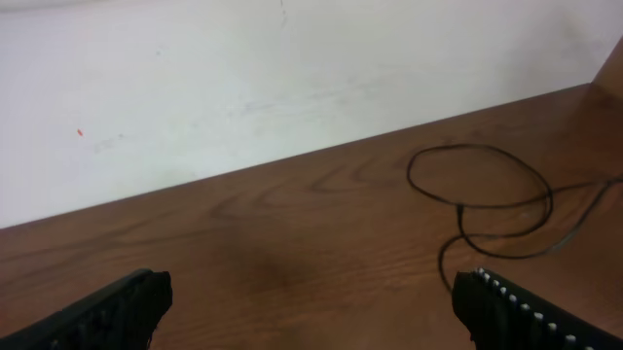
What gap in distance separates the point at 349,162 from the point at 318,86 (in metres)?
0.183

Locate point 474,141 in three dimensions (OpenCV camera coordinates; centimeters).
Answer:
(37.9, -8.0, 74.5)

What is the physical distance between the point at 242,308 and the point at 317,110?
396 mm

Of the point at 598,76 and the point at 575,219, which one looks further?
the point at 598,76

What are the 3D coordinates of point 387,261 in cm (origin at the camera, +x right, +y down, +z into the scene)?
(12.5, 14.5, 53.5)

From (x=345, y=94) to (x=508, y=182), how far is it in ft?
1.266

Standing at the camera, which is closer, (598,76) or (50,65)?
(50,65)

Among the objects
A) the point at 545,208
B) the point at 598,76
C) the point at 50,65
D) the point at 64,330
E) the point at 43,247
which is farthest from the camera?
the point at 598,76

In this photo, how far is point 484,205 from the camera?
2.011 feet

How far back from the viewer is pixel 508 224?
1.915 ft

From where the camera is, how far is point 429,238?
56.4 cm

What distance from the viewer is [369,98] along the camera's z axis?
67.6cm

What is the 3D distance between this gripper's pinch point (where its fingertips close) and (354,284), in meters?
0.441

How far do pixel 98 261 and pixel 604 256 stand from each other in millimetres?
868

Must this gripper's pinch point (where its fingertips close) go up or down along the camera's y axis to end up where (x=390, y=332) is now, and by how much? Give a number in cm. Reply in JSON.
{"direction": "down", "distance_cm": 19.4}

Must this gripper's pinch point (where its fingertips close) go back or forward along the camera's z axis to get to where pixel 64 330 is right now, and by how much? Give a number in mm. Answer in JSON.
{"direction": "back", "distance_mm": 34}

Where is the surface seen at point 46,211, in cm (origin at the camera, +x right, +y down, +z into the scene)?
(-51.3, 7.0, 59.9)

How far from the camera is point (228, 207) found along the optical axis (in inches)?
24.33

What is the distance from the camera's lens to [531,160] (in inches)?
27.42

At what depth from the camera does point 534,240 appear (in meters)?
0.559

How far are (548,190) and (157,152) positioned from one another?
2.552ft

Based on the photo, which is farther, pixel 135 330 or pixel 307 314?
pixel 307 314

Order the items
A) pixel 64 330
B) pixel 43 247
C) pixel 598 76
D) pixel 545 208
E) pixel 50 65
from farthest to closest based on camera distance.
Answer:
pixel 598 76, pixel 545 208, pixel 43 247, pixel 50 65, pixel 64 330

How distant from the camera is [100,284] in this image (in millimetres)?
512

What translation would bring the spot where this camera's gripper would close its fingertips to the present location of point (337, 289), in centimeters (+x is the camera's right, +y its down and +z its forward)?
(3.8, 14.8, 40.6)

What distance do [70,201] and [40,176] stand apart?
73mm

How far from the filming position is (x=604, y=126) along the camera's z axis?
777 mm
